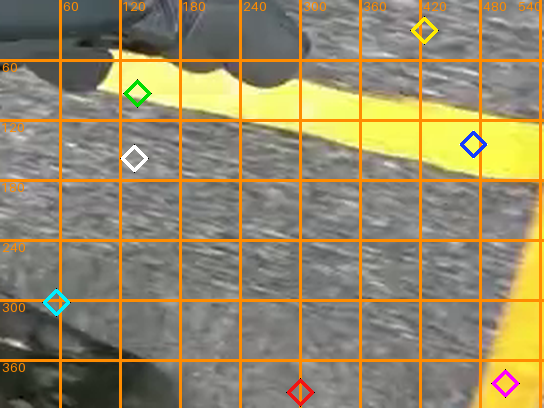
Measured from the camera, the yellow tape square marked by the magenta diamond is 186 mm away.
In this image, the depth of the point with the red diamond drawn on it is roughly 187 mm.
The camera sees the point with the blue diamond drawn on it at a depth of 181 mm.
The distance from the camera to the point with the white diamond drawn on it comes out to 183 mm.
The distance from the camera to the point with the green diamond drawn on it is 181 mm.
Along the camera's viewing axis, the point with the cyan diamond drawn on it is 186 mm out.
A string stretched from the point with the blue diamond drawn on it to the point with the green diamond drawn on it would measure 69 mm.
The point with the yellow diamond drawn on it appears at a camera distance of 179 mm.
